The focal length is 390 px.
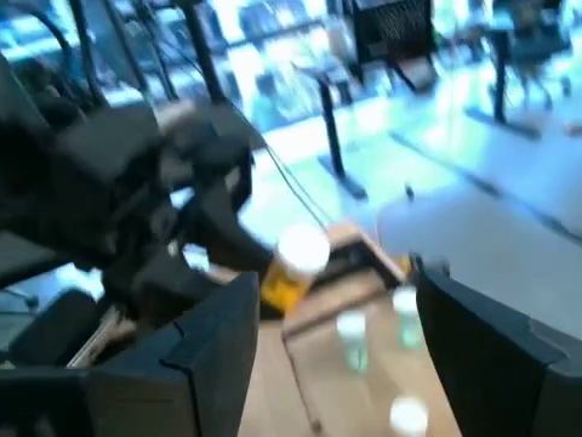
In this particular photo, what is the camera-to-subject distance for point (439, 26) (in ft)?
8.254

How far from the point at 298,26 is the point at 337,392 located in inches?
140.86

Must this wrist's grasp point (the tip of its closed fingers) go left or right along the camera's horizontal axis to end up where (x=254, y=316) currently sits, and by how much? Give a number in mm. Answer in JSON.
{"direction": "left", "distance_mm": 24}

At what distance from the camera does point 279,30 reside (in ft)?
11.267

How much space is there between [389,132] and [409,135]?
18.8 cm

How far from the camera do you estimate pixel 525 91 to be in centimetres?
336.1

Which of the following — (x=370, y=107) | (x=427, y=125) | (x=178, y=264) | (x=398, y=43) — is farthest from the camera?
(x=370, y=107)

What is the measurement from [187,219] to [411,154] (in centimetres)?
294.9

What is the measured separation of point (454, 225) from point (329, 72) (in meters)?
1.155

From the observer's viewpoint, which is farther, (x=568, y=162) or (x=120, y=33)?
(x=568, y=162)

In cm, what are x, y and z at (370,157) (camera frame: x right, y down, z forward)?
(62.9, -48.2, 307.3)

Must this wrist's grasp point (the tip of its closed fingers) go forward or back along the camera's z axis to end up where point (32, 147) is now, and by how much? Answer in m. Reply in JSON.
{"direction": "forward", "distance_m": 0.091}

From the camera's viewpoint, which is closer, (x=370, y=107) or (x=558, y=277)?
(x=558, y=277)

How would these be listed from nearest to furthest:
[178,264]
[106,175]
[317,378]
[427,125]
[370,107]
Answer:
1. [106,175]
2. [178,264]
3. [317,378]
4. [427,125]
5. [370,107]

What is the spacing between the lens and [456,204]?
231.6cm

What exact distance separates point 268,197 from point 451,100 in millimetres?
2133

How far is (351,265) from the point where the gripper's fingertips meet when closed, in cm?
63.0

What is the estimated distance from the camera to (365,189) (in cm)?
267.2

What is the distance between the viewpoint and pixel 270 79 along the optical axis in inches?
142.88

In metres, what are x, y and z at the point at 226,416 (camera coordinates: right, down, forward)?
(-0.013, 0.039, 0.076)

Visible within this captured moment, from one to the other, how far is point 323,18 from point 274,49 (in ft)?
1.632

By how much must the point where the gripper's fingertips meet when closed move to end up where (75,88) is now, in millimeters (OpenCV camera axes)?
(-133, -90, 109)

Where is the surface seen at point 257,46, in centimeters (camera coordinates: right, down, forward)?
(-29.1, -151.7, 347.4)

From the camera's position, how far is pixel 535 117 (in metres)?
3.028

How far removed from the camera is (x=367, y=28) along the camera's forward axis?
216.1 cm

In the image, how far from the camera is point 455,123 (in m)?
3.253

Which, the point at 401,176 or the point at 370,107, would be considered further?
the point at 370,107
